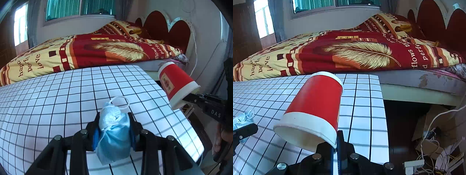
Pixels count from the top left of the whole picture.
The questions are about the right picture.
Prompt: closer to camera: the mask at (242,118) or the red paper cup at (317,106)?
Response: The red paper cup

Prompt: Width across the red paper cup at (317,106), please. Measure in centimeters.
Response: Around 5.4 cm

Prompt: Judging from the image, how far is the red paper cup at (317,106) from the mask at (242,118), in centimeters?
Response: Around 14.8 cm

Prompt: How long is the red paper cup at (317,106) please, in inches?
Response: Around 3.7 in

